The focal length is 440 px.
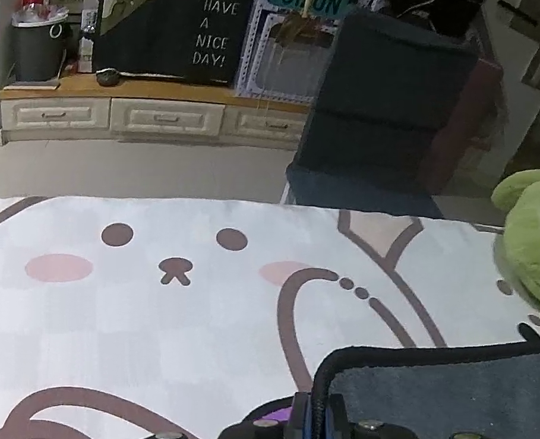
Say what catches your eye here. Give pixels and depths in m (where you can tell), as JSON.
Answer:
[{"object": "towel", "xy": [499, 414]}, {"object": "bed cover", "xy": [113, 313], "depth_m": 0.266}]

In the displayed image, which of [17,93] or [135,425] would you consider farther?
[17,93]

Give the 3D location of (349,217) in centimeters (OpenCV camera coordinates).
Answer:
(7.3, -0.3, 40.6)

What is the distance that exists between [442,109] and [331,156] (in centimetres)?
31.8

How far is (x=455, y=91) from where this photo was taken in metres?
1.04

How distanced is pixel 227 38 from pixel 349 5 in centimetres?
51.2

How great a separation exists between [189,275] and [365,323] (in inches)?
5.06

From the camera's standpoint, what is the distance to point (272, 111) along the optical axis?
1.91 m

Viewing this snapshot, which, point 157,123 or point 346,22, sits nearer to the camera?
point 346,22

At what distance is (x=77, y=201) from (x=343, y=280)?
22.5 centimetres

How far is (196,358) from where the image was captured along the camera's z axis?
0.833ft

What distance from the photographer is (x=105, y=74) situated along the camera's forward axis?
171.2cm

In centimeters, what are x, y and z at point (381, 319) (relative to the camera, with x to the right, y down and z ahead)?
(8.1, 7.2, 31.1)

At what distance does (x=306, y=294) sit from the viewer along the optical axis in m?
0.32

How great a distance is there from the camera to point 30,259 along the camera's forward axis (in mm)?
285

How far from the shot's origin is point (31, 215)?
12.55 inches

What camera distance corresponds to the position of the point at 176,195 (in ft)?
5.36

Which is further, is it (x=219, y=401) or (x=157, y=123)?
(x=157, y=123)
